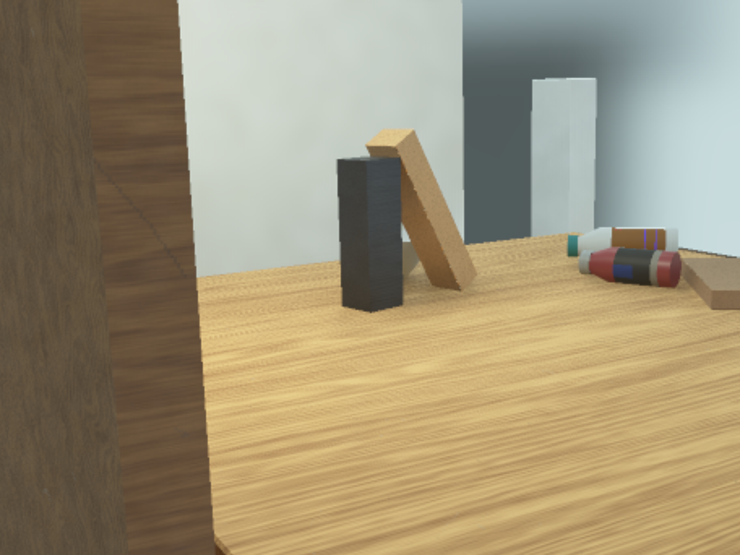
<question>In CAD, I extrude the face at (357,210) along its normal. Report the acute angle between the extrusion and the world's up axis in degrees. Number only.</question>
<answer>90</answer>
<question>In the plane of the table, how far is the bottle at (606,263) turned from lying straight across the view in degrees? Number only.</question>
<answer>36</answer>
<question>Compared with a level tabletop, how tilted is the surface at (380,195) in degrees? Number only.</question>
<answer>90</answer>
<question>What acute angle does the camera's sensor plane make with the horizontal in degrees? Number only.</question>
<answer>79</answer>
